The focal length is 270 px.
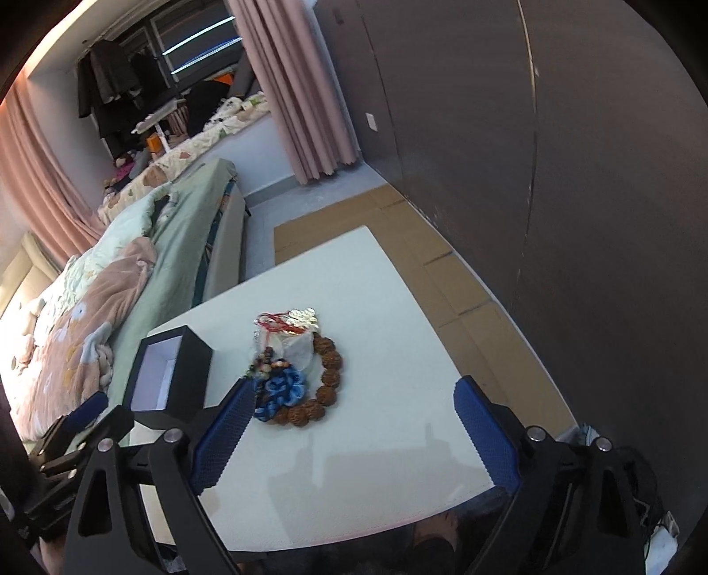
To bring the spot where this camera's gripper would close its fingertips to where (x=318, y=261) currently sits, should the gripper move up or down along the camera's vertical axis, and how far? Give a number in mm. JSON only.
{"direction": "up", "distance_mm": 96}

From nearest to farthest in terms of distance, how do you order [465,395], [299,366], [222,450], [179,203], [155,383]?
1. [222,450]
2. [465,395]
3. [299,366]
4. [155,383]
5. [179,203]

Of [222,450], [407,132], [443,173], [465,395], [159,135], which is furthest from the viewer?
[159,135]

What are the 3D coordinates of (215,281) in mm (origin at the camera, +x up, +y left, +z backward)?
(71, 452, -816)

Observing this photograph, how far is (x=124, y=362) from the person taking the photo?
0.390 meters

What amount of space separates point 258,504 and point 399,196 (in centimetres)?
136.2

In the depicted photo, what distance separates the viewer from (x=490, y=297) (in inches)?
30.75

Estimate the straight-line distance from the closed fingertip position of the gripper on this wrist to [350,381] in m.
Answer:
0.133

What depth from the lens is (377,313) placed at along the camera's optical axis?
297 mm

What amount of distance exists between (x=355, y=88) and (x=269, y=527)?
64.08 inches

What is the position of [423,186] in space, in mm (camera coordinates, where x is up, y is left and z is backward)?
(457, -277, -980)

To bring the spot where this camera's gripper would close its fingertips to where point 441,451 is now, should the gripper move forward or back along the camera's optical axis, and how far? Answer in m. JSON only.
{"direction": "forward", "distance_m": 0.058}

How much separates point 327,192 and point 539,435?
1659mm

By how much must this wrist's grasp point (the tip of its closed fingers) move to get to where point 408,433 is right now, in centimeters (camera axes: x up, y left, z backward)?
(-7.3, -4.5, -7.8)

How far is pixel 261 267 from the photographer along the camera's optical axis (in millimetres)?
1232

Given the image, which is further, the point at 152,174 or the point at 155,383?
the point at 152,174

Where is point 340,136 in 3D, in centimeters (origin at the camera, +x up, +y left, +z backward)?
(103.5, 8.1, -146.6)

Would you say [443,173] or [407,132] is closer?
[443,173]

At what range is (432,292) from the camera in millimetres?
860

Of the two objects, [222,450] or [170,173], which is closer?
[222,450]

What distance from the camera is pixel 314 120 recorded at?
1.317 m

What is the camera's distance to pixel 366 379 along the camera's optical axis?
0.252m

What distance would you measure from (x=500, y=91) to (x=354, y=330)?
54.0cm

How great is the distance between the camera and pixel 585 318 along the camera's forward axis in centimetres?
39.6

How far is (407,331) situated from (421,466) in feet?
0.436

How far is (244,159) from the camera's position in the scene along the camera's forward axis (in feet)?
4.901

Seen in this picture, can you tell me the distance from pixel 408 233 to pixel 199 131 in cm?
163.2
